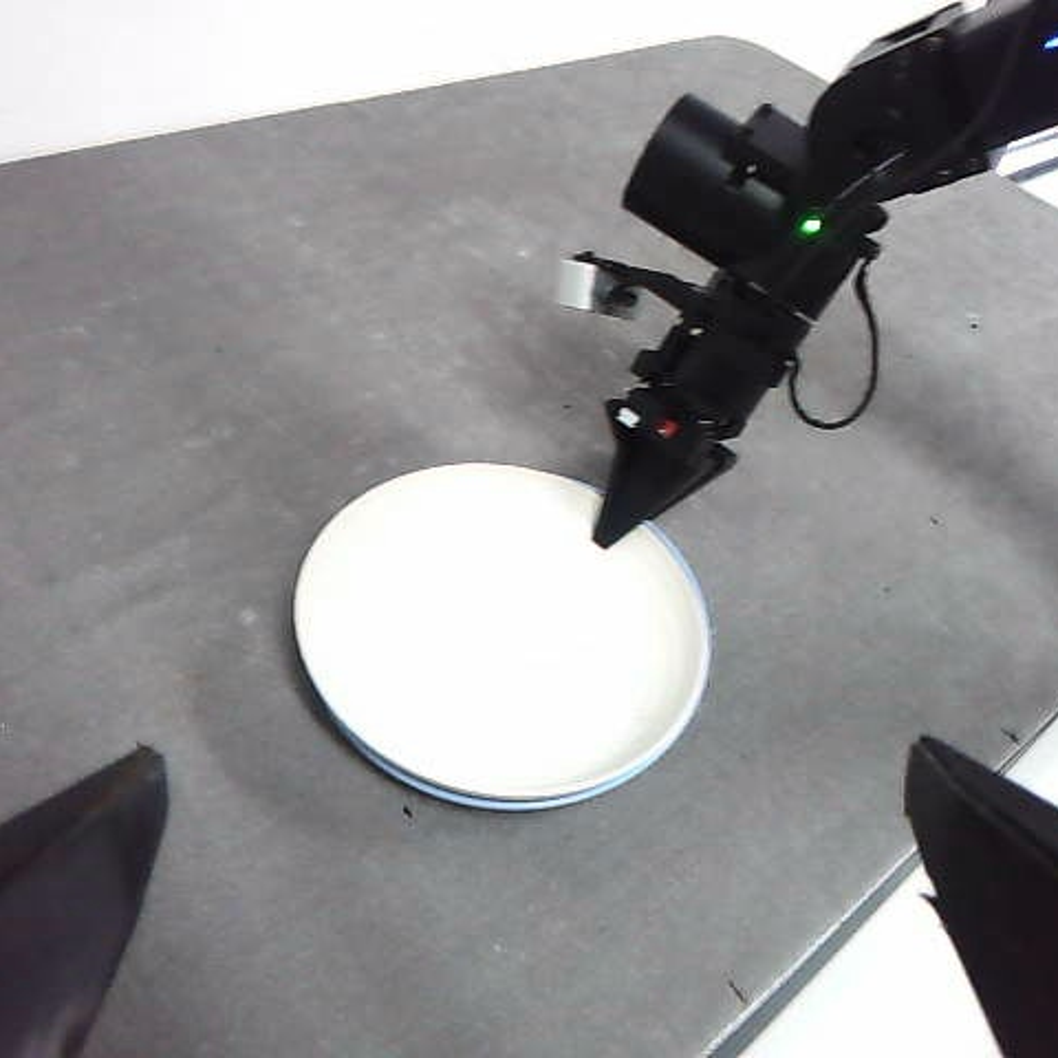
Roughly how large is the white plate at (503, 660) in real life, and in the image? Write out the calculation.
True size: about 21.0 cm
Edges: (296, 637), (708, 637)
Size in pixels = 708 - 296 = 412 px
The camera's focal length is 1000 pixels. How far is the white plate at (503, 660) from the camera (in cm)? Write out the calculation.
Depth = focal length * true size / size in pixels = 1000 * 21.0 / 412 = 51.0 cm
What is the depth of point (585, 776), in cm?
45.7
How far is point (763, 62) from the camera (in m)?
1.15
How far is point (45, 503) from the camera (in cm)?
54.2
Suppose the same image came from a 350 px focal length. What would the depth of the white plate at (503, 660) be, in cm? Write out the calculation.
Depth = focal length * true size / size in pixels = 350 * 21.0 / 412 = 17.8 cm
